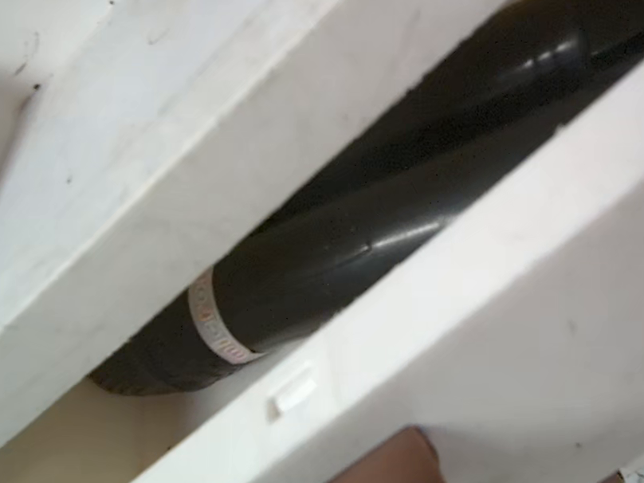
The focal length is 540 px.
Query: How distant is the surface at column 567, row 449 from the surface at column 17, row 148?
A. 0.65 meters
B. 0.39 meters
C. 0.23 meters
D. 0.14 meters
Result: C.
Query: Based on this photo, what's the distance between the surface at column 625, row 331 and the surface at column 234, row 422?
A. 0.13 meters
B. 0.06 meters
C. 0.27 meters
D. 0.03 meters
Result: B.
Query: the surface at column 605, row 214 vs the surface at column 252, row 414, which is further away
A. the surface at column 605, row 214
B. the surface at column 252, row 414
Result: B.
